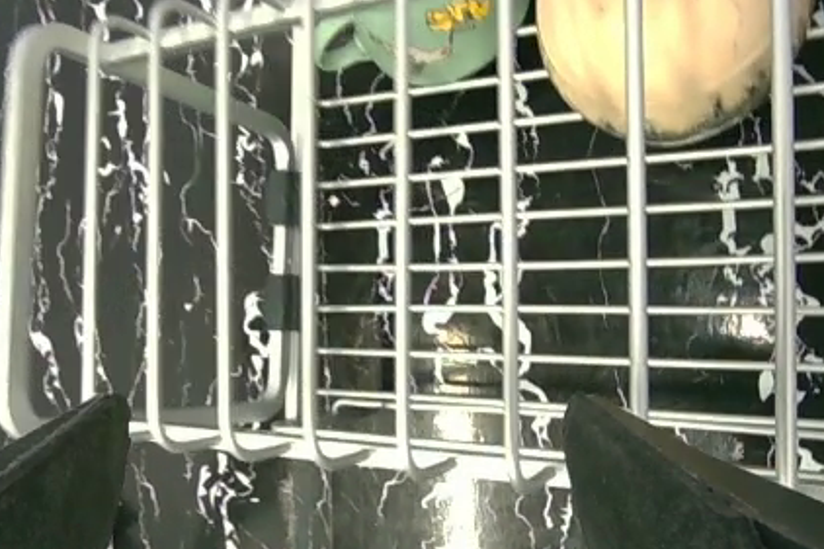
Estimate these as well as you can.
Input: How far am I from the green cup, measured at the fingertips?
1. 276 mm
2. 515 mm
3. 79 mm
4. 148 mm
Output: 1. 276 mm
